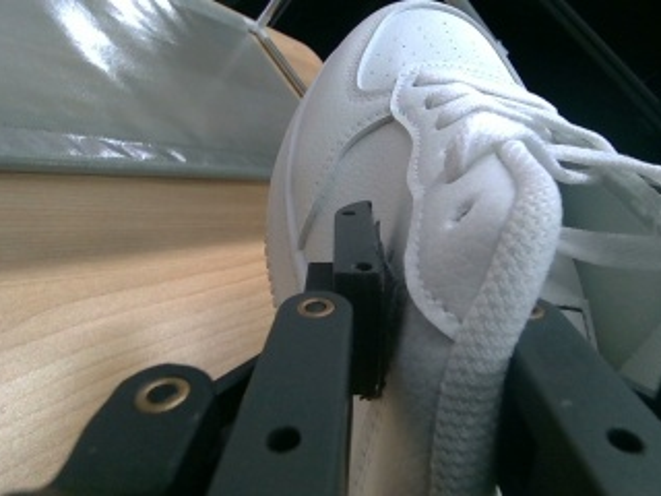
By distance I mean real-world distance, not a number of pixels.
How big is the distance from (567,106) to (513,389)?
128.3 cm

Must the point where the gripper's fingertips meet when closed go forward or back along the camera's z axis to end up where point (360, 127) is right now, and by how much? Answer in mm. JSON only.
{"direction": "forward", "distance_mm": 36}

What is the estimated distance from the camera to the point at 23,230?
209mm

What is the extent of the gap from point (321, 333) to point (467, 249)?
0.030 meters

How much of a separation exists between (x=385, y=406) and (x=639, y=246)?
0.074 metres

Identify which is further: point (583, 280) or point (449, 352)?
point (583, 280)

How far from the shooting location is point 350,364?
6.4 cm

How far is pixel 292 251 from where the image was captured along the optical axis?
157 millimetres

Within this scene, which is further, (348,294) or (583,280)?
(583,280)

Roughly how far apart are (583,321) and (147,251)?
0.691 feet

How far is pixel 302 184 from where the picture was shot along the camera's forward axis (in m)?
0.162

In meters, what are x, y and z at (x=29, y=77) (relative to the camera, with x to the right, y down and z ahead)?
(-0.169, -0.097, 0.266)

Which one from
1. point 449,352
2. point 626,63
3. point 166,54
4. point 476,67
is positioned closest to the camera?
point 449,352

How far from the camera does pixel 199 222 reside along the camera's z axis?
28.7 centimetres

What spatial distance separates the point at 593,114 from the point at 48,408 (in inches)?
50.22

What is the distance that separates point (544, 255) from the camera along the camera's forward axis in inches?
2.81

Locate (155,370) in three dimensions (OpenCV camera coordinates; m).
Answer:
(-0.025, 0.018, 0.066)

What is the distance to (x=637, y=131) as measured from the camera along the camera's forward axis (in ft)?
3.427

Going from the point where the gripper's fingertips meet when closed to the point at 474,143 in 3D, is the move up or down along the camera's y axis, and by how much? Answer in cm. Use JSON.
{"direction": "up", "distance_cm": 1.8}

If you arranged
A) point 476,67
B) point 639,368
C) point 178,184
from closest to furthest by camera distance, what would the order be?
1. point 639,368
2. point 476,67
3. point 178,184

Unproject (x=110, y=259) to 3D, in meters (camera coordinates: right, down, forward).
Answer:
(-0.108, 0.006, 0.229)

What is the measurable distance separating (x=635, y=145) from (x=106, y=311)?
4.035 ft

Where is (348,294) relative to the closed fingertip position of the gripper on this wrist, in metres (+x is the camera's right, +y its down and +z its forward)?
(-0.010, 0.013, -0.023)

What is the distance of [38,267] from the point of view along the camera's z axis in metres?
0.203

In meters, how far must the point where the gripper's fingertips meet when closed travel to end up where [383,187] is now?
0.018

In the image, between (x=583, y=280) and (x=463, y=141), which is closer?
(x=463, y=141)

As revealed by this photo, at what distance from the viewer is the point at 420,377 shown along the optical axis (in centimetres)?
7.6
